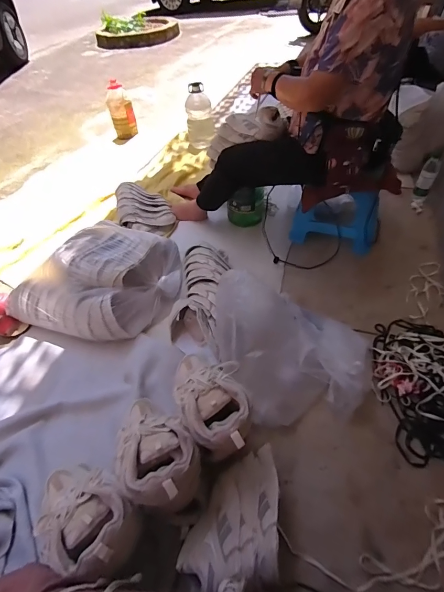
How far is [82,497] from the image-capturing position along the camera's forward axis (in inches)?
23.55

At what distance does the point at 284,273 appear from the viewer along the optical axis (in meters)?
1.256

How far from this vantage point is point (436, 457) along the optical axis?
84.5cm

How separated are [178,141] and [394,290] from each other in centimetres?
159.8

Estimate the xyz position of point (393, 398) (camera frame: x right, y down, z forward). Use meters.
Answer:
(0.468, 0.277, 0.930)

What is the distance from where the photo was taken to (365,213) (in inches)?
45.87

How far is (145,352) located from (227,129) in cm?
85.5

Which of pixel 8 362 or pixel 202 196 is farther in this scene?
pixel 202 196

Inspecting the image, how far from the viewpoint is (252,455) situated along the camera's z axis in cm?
79.5

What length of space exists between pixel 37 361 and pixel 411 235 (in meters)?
1.482

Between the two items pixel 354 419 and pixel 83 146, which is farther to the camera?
pixel 83 146

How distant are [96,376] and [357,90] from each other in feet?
3.739

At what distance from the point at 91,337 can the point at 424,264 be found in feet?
4.008

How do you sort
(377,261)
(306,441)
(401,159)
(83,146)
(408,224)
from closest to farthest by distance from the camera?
1. (306,441)
2. (377,261)
3. (408,224)
4. (401,159)
5. (83,146)

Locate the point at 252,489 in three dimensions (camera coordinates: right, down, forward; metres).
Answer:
(0.065, 0.406, 0.730)

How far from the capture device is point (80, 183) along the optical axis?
2.052 m

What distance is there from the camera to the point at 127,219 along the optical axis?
1.398m

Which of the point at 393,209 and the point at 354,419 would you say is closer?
the point at 354,419

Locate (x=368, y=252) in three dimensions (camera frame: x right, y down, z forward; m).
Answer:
(0.574, -0.176, 1.299)

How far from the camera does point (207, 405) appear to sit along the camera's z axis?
2.107ft

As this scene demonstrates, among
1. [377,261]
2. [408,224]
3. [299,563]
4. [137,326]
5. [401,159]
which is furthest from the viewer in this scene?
[401,159]

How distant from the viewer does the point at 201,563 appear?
0.631 m

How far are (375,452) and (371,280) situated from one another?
1.937 ft
